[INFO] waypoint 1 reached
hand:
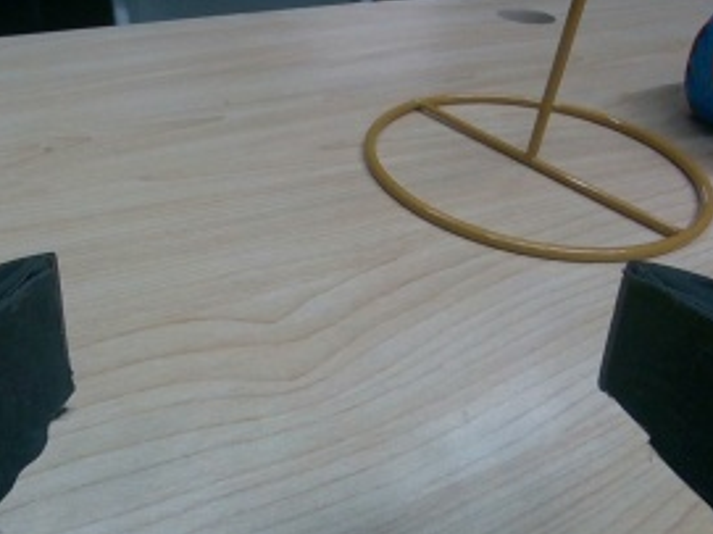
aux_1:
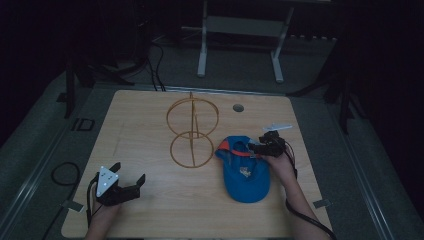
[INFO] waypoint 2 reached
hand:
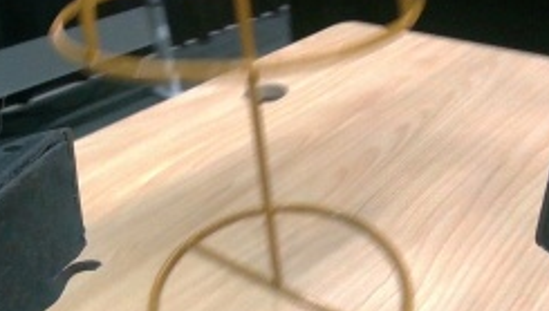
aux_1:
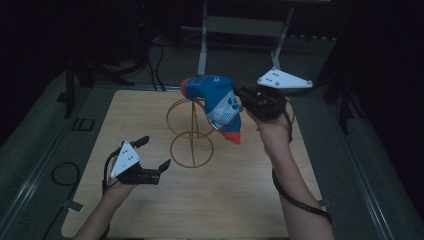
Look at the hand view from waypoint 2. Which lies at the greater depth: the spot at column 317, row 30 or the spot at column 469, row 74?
the spot at column 317, row 30
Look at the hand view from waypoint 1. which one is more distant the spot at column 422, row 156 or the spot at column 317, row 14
the spot at column 317, row 14
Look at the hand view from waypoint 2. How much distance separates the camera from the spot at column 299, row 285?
12.1 inches
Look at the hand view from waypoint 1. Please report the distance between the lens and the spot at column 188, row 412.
6.2 inches
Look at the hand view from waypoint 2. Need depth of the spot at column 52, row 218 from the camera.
3.2 inches
